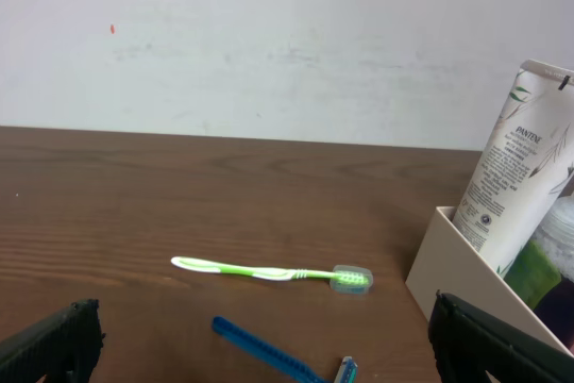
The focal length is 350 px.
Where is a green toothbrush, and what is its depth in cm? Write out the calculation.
Pixel: (352, 280)
Endpoints: (172, 257), (372, 282)
Span in pixels = sqrt((372 - 172)^2 + (282 - 257)^2) = 202 px
Physical span ≈ 19.4 cm
Depth = focal length * physical span / span in pixels = 350 * 19.4 / 202 = 33.6 cm
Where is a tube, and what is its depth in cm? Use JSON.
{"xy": [543, 137], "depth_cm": 21.4}
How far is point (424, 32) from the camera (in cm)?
53.1
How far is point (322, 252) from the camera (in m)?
0.374
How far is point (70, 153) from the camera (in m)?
0.526
